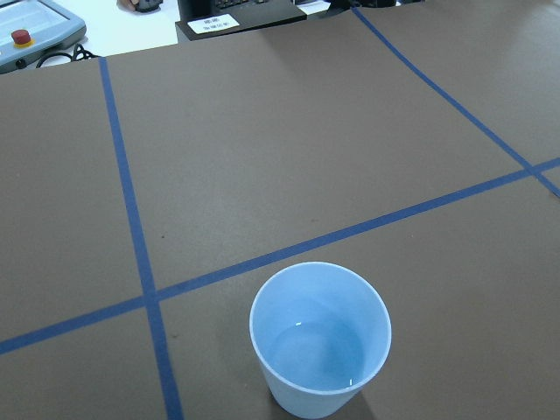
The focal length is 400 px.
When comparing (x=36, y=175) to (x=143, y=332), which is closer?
(x=143, y=332)

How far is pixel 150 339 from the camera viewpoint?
0.298 meters

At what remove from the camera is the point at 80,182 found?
40.5cm

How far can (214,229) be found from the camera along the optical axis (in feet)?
1.206

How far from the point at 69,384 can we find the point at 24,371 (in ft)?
0.115

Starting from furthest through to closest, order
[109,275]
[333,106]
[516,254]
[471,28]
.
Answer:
[471,28] → [333,106] → [516,254] → [109,275]

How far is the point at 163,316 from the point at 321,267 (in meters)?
0.140

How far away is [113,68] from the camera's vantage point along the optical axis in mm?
544

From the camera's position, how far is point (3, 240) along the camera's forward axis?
356 mm

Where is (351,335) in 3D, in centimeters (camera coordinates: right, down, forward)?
(4.7, 8.4, 26.7)

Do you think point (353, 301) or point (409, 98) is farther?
point (409, 98)

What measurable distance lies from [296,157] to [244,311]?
18.6 centimetres

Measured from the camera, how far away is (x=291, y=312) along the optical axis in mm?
278

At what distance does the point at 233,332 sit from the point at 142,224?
13.8cm

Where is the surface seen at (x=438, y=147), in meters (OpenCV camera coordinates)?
(0.177, -0.068, 0.451)

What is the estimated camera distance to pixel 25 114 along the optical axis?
18.73 inches

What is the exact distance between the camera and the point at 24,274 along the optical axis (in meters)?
0.333

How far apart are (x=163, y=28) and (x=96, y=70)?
348 mm

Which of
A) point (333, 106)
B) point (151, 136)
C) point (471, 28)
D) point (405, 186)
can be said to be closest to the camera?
point (405, 186)

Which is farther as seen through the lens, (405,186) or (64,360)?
(405,186)

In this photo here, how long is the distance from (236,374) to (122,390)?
77 millimetres

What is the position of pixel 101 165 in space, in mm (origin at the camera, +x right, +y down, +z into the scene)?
(-186, -44, 420)

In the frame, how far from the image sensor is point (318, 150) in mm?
443
